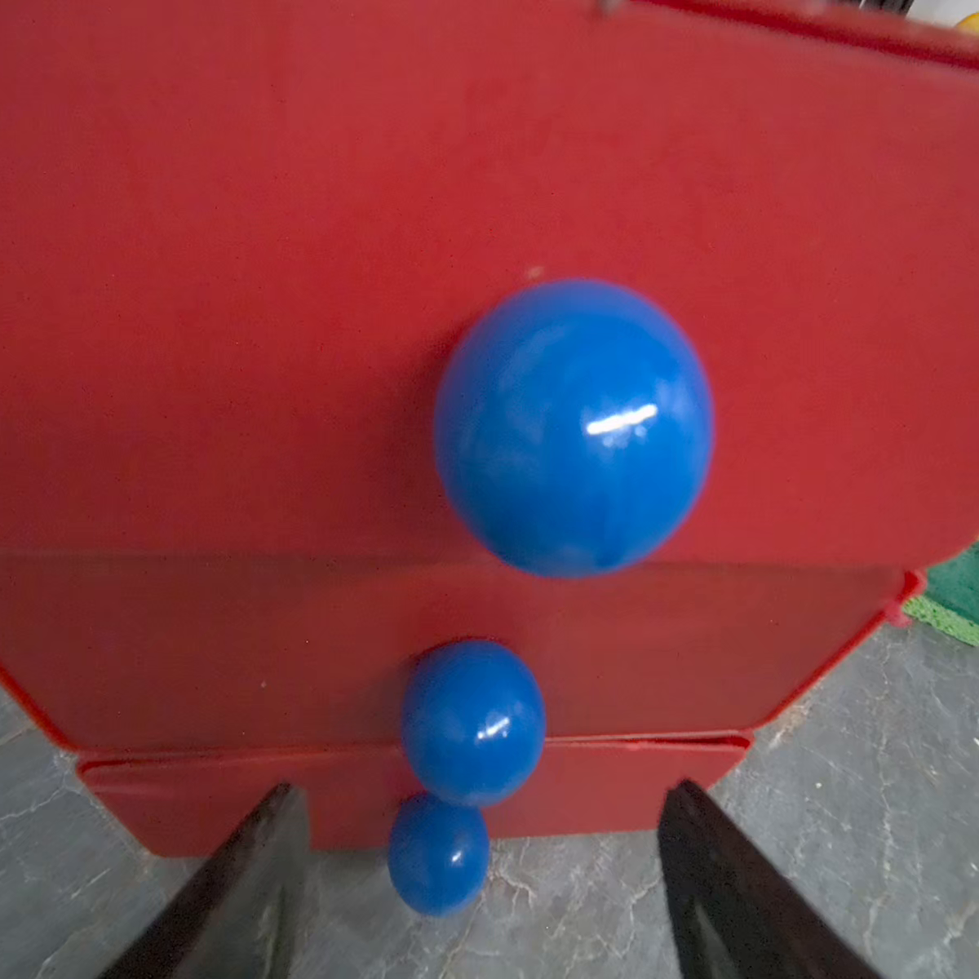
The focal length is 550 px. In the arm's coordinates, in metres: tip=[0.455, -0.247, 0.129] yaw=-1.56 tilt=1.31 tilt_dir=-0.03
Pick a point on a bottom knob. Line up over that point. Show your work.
Bottom knob: pixel (438, 851)
Spot straight below the gripper: (481, 803)
Error right in the picture ≈ -0.002 m
Error up in the picture ≈ 0.012 m (as if seen from straight overhead; perspective puts the point's pixel below the landing spot)
Picture right, in the arm's axes = (cos(yaw), sin(yaw)) = (cos(-1.56), sin(-1.56)) = (0.011, -1.000)
Picture up, in the arm's axes = (-sin(yaw), cos(yaw)) = (1.000, 0.011)
Move = error right × picture right + error up × picture up = -0.002 × (0.011, -1.000) + 0.012 × (1.000, 0.011) = (0.012, 0.002) m
New position = tip + move = (0.455, -0.247) + (0.012, 0.002) = (0.467, -0.245) m
Length of the move = √(0.012² + 0.002²) = 0.012 m
Lined up already (within 0.02 m)? 0.012 < 0.02, so yes
